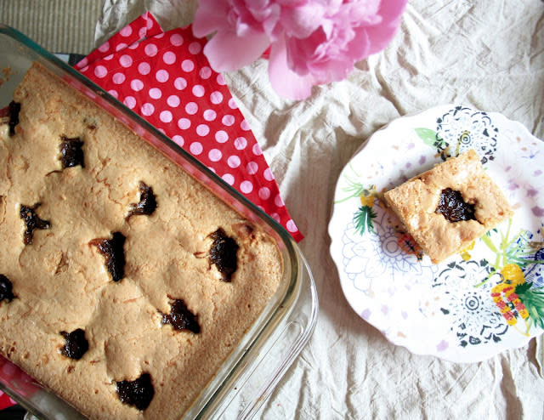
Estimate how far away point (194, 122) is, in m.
0.58
